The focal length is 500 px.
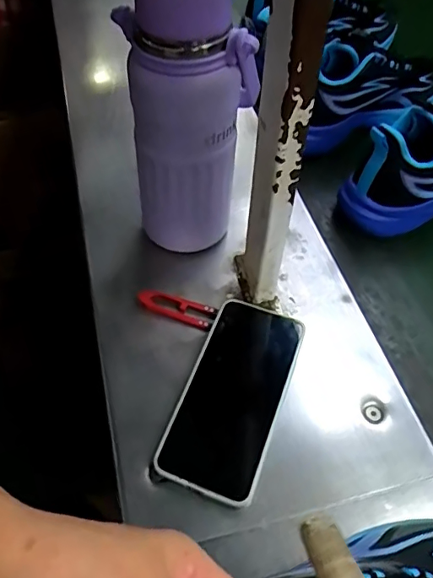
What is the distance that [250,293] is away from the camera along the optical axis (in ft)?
1.50

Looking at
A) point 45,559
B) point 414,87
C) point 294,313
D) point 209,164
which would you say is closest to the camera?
point 45,559

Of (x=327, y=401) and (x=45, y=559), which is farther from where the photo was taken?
(x=327, y=401)

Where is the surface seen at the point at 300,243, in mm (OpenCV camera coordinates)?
(84, -46, 508)

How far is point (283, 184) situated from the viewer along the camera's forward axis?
1.128 feet

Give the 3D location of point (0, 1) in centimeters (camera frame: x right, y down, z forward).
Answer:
(-46.3, -61.7, 103.8)

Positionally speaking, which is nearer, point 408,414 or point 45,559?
point 45,559

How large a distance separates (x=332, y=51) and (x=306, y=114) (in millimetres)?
348

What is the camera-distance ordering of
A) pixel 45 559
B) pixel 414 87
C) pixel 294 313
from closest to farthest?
pixel 45 559 → pixel 294 313 → pixel 414 87

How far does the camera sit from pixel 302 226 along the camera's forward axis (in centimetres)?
51.8

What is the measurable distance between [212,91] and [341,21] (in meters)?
0.43

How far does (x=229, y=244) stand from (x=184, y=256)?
0.157ft

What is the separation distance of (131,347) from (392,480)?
231mm

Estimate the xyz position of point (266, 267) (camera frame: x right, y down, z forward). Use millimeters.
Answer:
(41, -18, 418)

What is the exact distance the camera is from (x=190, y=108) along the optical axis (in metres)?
0.37

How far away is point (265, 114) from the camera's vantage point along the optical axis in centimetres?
33.6

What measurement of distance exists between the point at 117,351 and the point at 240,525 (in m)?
0.17

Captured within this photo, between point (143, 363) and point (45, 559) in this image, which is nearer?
point (45, 559)

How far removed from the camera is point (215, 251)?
509 millimetres

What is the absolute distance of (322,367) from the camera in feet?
1.39

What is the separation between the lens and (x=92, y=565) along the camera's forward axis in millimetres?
189

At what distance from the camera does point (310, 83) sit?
0.29 meters
